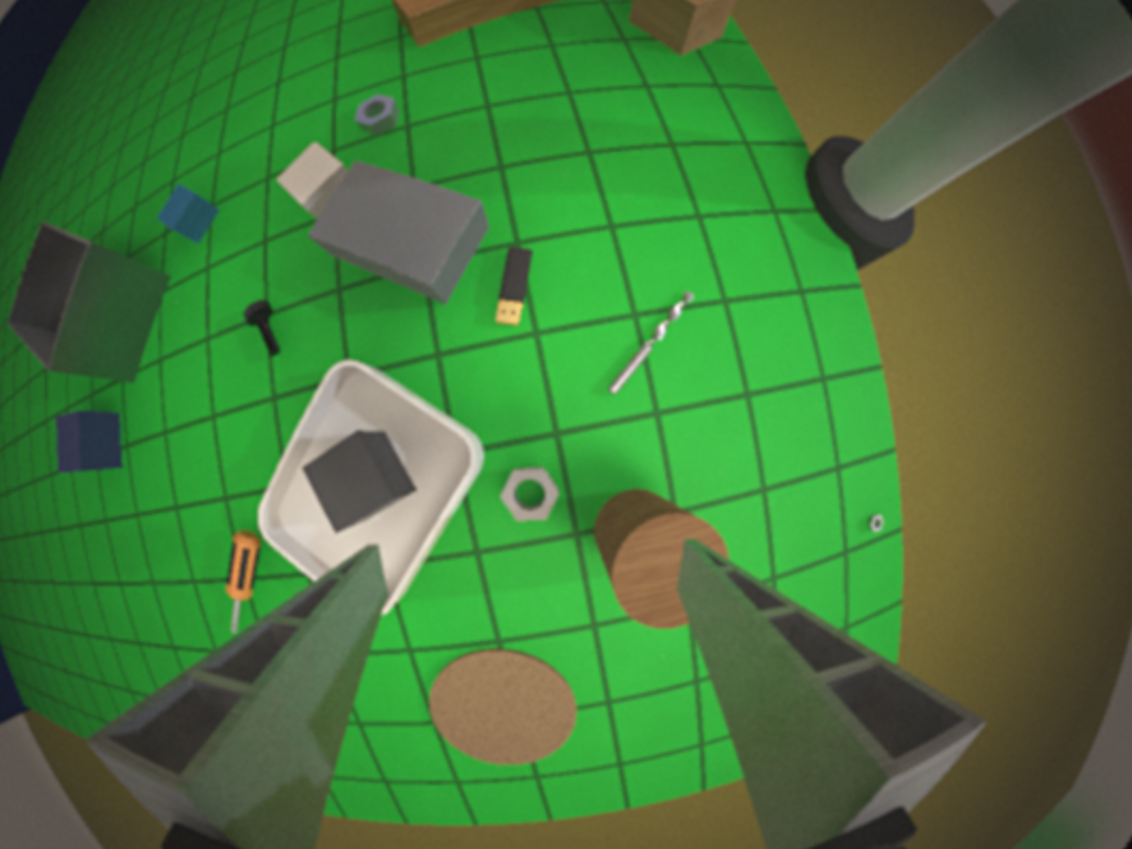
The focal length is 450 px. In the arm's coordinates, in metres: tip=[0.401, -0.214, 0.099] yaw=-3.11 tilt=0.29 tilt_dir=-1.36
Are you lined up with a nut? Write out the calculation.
Nut: pixel (529, 512)
Where the gripper would land: (543, 506)
Gap right in the picture ≈ -0.007 m
Gap up in the picture ≈ -0.003 m
Picture right, in the arm's axes = (cos(yaw), sin(yaw)) = (cos(-3.11), sin(-3.11)) = (-1.000, -0.032)
Picture up, in the arm's axes = (-sin(yaw), cos(yaw)) = (0.032, -1.000)
Move = gap right × picture right + gap up × picture up = -0.007 × (-1.000, -0.032) + (-0.003) × (0.032, -1.000) = (0.007, 0.003) m
New position = tip + move = (0.401, -0.214) + (0.007, 0.003) = (0.408, -0.211) m
Distance to move = √(0.007² + 0.003²) = 0.008 m
Lined up (within 0.02 m)? 0.008 < 0.02, so yes
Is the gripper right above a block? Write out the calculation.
Block: pixel (358, 477)
Where the gripper would land: (543, 506)
Gap right in the picture ≈ -0.087 m
Gap up in the picture ≈ 0.017 m
Picture right, in the arm's axes = (cos(yaw), sin(yaw)) = (cos(-3.11), sin(-3.11)) = (-1.000, -0.032)
Picture up, in the arm's axes = (-sin(yaw), cos(yaw)) = (0.032, -1.000)
Move = gap right × picture right + gap up × picture up = -0.087 × (-1.000, -0.032) + 0.017 × (0.032, -1.000) = (0.088, -0.014) m
New position = tip + move = (0.401, -0.214) + (0.088, -0.014) = (0.489, -0.228) m
Distance to move = √(0.088² + (-0.014)²) = 0.089 m
Lined up (within 0.02 m)? 0.089 ≥ 0.02, so no
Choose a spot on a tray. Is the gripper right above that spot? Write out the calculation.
Tray: pixel (414, 445)
Where the gripper would land: (543, 506)
Gap right in the picture ≈ -0.069 m
Gap up in the picture ≈ 0.031 m
Picture right, in the arm's axes = (cos(yaw), sin(yaw)) = (cos(-3.11), sin(-3.11)) = (-1.000, -0.032)
Picture up, in the arm's axes = (-sin(yaw), cos(yaw)) = (0.032, -1.000)
Move = gap right × picture right + gap up × picture up = -0.069 × (-1.000, -0.032) + 0.031 × (0.032, -1.000) = (0.070, -0.029) m
New position = tip + move = (0.401, -0.214) + (0.070, -0.029) = (0.471, -0.243) m
Distance to move = √(0.070² + (-0.029)²) = 0.076 m
Lined up (within 0.02 m)? 0.076 ≥ 0.02, so no
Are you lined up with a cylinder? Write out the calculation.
Cylinder: pixel (649, 554)
Where the gripper would land: (543, 506)
Gap right in the picture ≈ 0.041 m
Gap up in the picture ≈ -0.009 m
Picture right, in the arm's axes = (cos(yaw), sin(yaw)) = (cos(-3.11), sin(-3.11)) = (-1.000, -0.032)
Picture up, in the arm's axes = (-sin(yaw), cos(yaw)) = (0.032, -1.000)
Move = gap right × picture right + gap up × picture up = 0.041 × (-1.000, -0.032) + (-0.009) × (0.032, -1.000) = (-0.041, 0.008) m
New position = tip + move = (0.401, -0.214) + (-0.041, 0.008) = (0.360, -0.206) m
Distance to move = √((-0.041)² + 0.008²) = 0.042 m
Lined up (within 0.02 m)? 0.042 ≥ 0.02, so no
